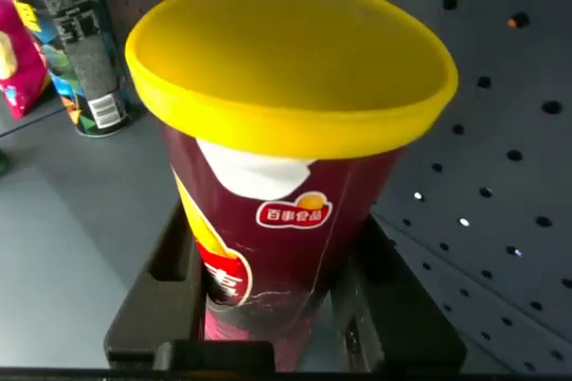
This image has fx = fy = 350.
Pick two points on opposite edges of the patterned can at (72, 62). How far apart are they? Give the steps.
Real span ≈ 6.5 cm
Edge pixels: (51, 73), (113, 42)
Span in the image = √((113 − 51)² + (73 − 42)²) = 69 px
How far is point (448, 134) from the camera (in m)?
0.187
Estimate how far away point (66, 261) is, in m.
0.283
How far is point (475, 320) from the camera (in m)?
0.227
